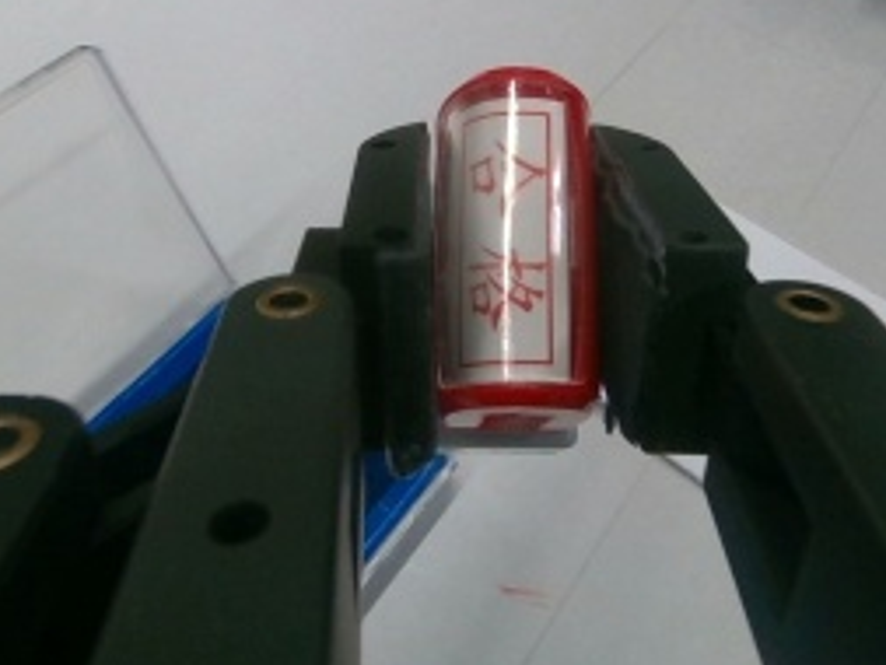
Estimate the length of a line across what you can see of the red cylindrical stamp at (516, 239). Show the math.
Actual size ≈ 5.1 cm
Edges: (516, 68), (516, 435)
Size in the image = 435 - 68 = 367 px
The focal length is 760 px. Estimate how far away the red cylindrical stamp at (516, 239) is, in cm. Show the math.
Depth = focal length × actual size / size in the image = 760 × 5.1 / 367 = 10.6 cm
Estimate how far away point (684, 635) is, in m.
0.202
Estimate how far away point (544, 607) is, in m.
0.202
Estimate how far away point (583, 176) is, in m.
0.105
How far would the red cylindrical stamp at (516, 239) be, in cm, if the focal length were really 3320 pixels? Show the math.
Depth = focal length × actual size / size in the image = 3320 × 5.1 / 367 = 46.1 cm
